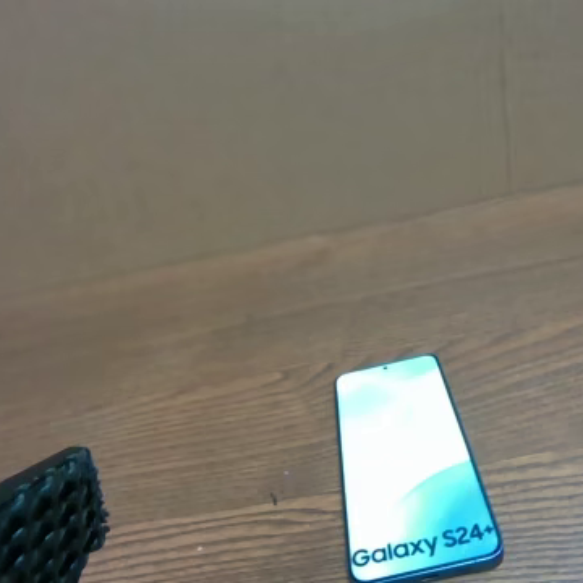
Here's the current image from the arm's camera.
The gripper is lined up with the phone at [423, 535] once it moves 3.1 centimeters to the right and 15.1 centimeters down.
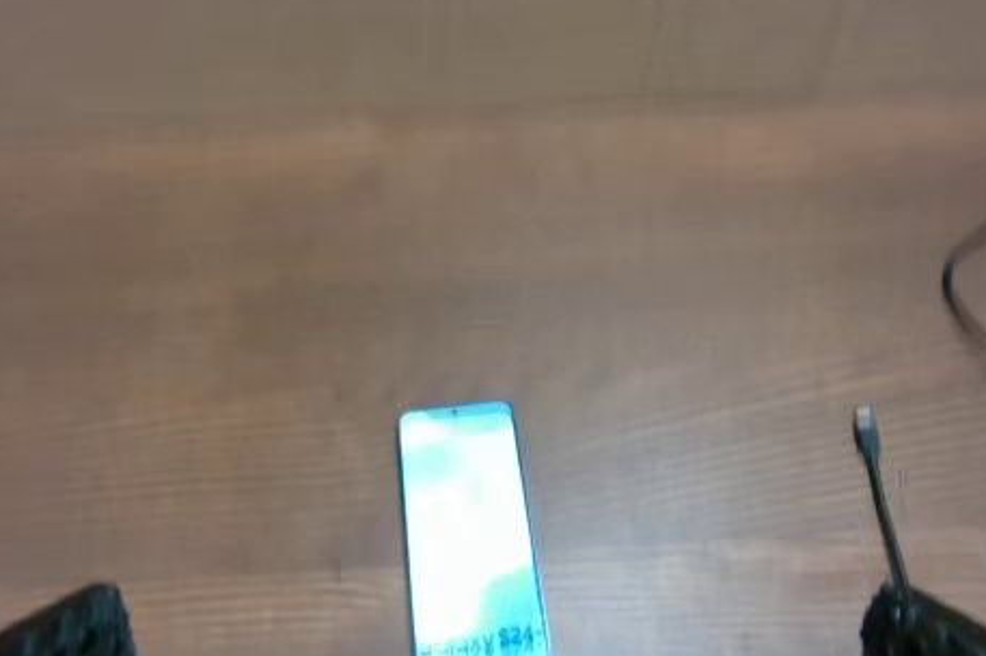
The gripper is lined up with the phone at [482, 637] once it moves 0.1 centimeters to the right and 23.1 centimeters down.
